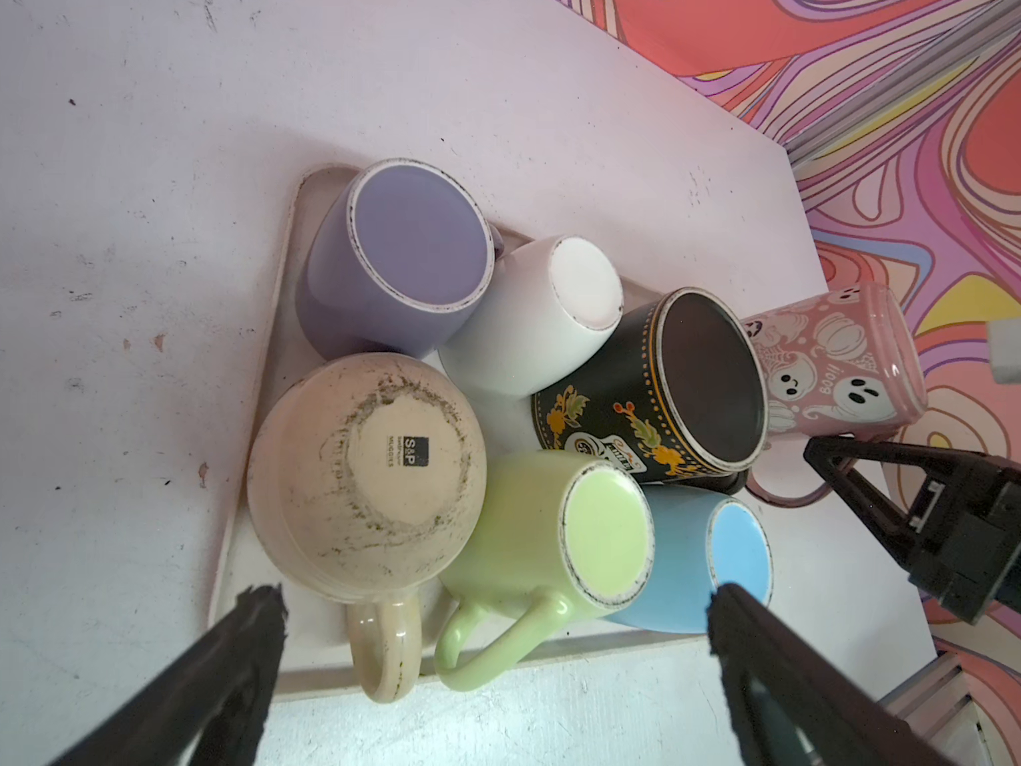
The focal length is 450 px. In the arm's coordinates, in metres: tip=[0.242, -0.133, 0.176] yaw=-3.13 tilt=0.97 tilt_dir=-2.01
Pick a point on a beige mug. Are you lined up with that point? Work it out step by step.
Beige mug: pixel (365, 471)
Going straight down, the gripper lands at: (363, 587)
Gap right in the picture ≈ -0.008 m
Gap up in the picture ≈ 0.037 m
Picture right, in the arm's axes = (cos(yaw), sin(yaw)) = (cos(-3.13), sin(-3.13)) = (-1.000, -0.012)
Picture up, in the arm's axes = (-sin(yaw), cos(yaw)) = (0.012, -1.000)
Move = gap right × picture right + gap up × picture up = -0.008 × (-1.000, -0.012) + 0.037 × (0.012, -1.000) = (0.008, -0.037) m
Goal = tip + move = (0.242, -0.133) + (0.008, -0.037) = (0.250, -0.170) m
Length of the move = √(0.008² + (-0.037)²) = 0.038 m
Lined up (within 0.02 m)? 0.038 ≥ 0.02, so no
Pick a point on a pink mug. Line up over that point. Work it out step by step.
Pink mug: pixel (838, 374)
Going straight down, the gripper lands at: (363, 587)
Gap right in the picture ≈ 0.264 m
Gap up in the picture ≈ 0.103 m
Picture right, in the arm's axes = (cos(yaw), sin(yaw)) = (cos(-3.13), sin(-3.13)) = (-1.000, -0.012)
Picture up, in the arm's axes = (-sin(yaw), cos(yaw)) = (0.012, -1.000)
Move = gap right × picture right + gap up × picture up = 0.264 × (-1.000, -0.012) + 0.103 × (0.012, -1.000) = (-0.263, -0.106) m
Goal = tip + move = (0.242, -0.133) + (-0.263, -0.106) = (-0.021, -0.239) m
Length of the move = √((-0.263)² + (-0.106)²) = 0.284 m
Lined up already (within 0.02 m)? 0.284 ≥ 0.02, so no
